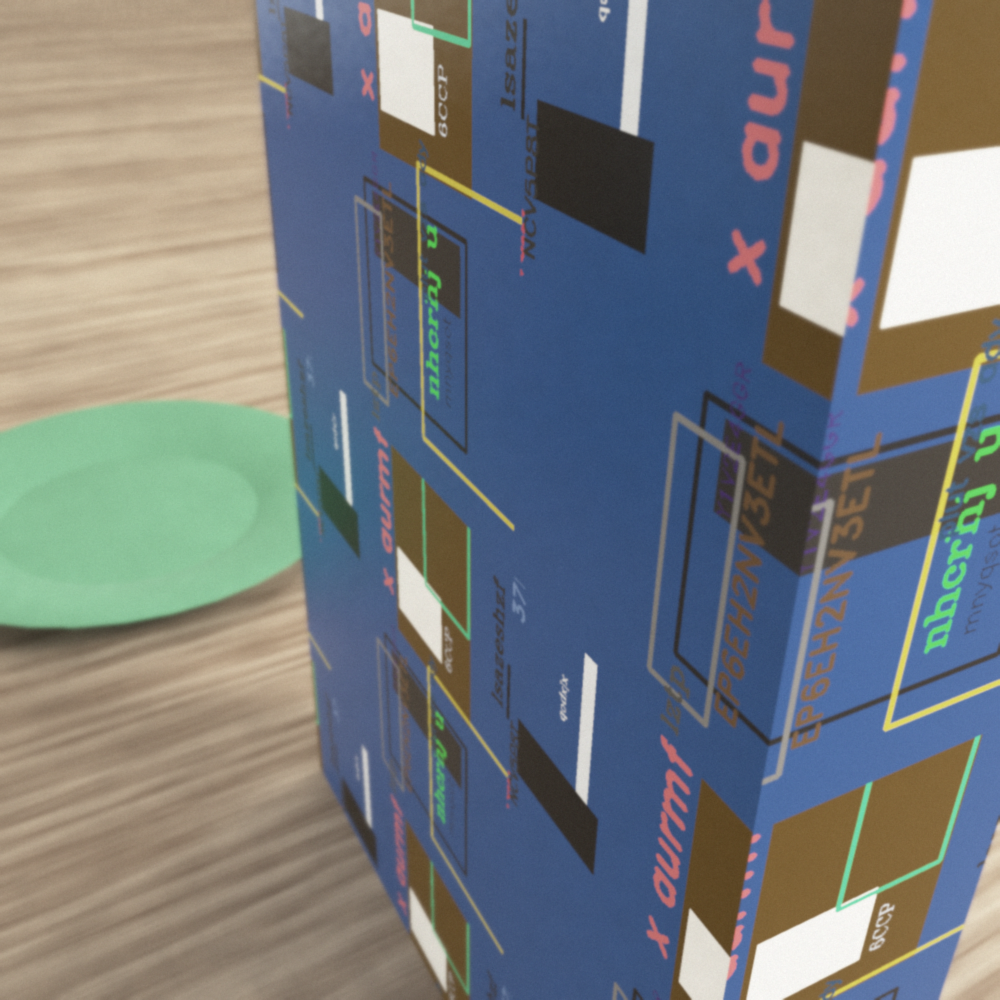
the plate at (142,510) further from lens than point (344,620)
Yes

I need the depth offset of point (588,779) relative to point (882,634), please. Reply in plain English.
Subtracting the depth of point (882,634) from that of point (588,779) gives 4.8 centimeters.

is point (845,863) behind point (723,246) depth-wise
Yes

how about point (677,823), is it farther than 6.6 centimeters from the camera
Yes

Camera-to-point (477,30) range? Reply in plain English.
The photo places point (477,30) at a depth of 16.0 centimeters.

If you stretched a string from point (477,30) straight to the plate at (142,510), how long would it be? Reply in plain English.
The direct distance between point (477,30) and the plate at (142,510) works out to 38.2 centimeters.

